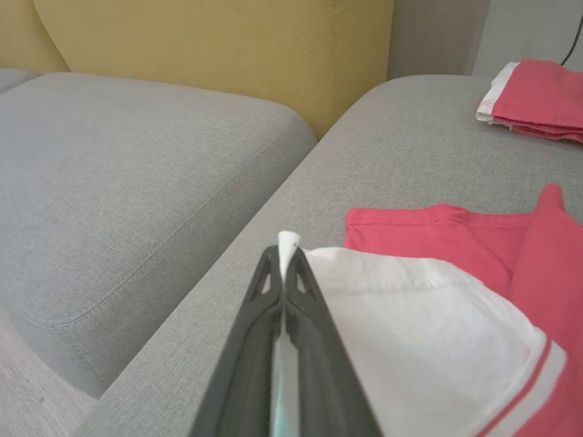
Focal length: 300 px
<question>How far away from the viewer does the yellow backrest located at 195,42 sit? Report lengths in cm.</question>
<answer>67.5cm</answer>
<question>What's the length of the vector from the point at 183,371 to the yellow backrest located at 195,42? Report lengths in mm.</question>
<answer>703mm</answer>
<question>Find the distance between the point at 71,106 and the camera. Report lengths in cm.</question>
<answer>68.0cm</answer>
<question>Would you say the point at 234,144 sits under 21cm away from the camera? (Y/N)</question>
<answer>N</answer>
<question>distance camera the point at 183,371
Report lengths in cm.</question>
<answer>22.4cm</answer>
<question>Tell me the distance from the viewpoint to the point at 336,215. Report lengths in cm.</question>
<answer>30.6cm</answer>
